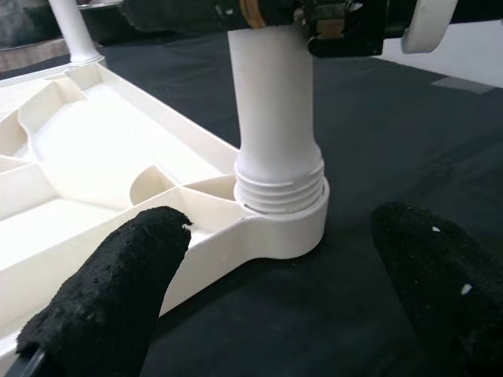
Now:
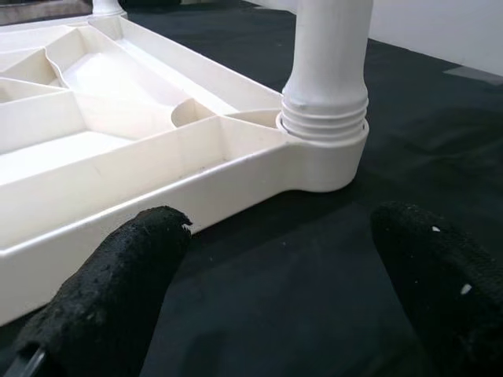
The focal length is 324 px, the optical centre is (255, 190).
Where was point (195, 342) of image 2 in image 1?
out of view
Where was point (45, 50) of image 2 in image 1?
[18, 112]
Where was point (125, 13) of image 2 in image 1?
[103, 58]
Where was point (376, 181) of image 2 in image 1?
[346, 239]
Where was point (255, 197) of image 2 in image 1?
[218, 274]
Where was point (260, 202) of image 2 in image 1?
[225, 276]
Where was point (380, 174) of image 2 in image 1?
[350, 231]
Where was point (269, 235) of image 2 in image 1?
[233, 318]
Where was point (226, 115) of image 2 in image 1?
[185, 186]
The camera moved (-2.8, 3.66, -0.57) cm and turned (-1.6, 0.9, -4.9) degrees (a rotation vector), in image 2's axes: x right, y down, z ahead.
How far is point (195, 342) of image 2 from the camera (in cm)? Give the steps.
Match in image 1: out of view, so can't triangulate
Estimated depth: about 13.2 cm
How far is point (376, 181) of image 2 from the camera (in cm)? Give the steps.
Match in image 1: (346, 239)
Lens distortion: small
With the camera's turn undone = (346, 239) rotated by (1.6, -0.9, 4.9) degrees = (336, 237)
Disparity in y = 237 - 181 = 56 px
Pixels from centre = 237 - 190 = 47 px
Depth = (focal length * move down - pixels from centre * move ahead) / disparity = (324 * 3.66 - 47 * (-0.57)) / 56 = (1185.84 - (-26.79)) / 56 = 1212.63 / 56 = 21.7 cm
